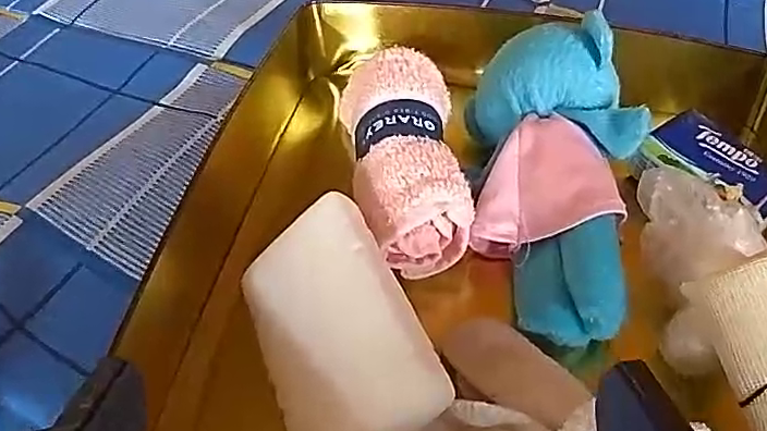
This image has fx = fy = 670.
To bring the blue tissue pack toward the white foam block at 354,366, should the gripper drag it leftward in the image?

yes

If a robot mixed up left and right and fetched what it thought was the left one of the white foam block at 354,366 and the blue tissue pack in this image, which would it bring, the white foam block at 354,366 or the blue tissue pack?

the blue tissue pack

